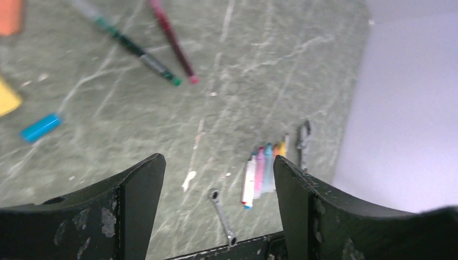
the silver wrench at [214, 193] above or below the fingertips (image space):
Below.
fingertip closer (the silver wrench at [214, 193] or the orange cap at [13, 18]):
The orange cap.
